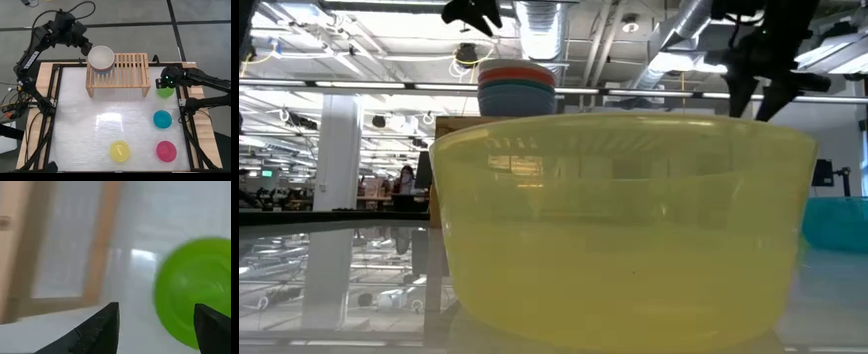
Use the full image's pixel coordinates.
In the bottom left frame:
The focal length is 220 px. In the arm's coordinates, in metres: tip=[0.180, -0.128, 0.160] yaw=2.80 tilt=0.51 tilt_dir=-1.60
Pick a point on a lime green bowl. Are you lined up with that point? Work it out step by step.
Lime green bowl: pixel (213, 290)
Where the gripper would land: (168, 306)
Gap right in the image: about 0.055 m
Gap up in the image: about 0.018 m
Image right, in the arm's axes = (cos(yaw), sin(yaw)) = (cos(2.80), sin(2.80)) = (-0.942, 0.335)
Image up, in the arm's axes = (-sin(yaw), cos(yaw)) = (-0.335, -0.942)
Move = gap right * image right + gap up * image up = 0.055 * (-0.942, 0.335) + 0.018 * (-0.335, -0.942) = (-0.058, 0.001) m
Goal = tip + move = (0.180, -0.128) + (-0.058, 0.001) = (0.122, -0.127) m
Length of the move = sqrt((-0.058)^2 + 0.001^2) = 0.058 m
Lined up (within 0.02 m)? 0.058 >= 0.02, so no
